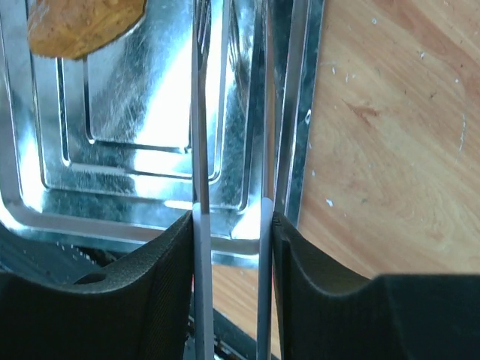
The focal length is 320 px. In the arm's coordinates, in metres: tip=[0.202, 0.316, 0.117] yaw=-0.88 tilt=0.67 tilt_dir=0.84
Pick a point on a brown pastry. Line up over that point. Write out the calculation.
Brown pastry: at (73, 25)
Where the gripper would land: (256, 177)
Offset right in the picture ~ -0.123 m
Offset up in the picture ~ 0.106 m
Picture right, in the arm's axes = (cos(yaw), sin(yaw)) = (cos(-0.88), sin(-0.88)) = (0.637, -0.771)
Picture up, in the arm's axes = (-sin(yaw), cos(yaw)) = (0.771, 0.637)
Move = offset right * picture right + offset up * picture up = -0.123 * (0.637, -0.771) + 0.106 * (0.771, 0.637) = (0.003, 0.162) m
New position = tip + move = (0.202, 0.316) + (0.003, 0.162) = (0.205, 0.478) m
Distance to move = sqrt(0.003**2 + 0.162**2) = 0.162 m
Already lined up (within 0.02 m)? 0.162 >= 0.02, so no
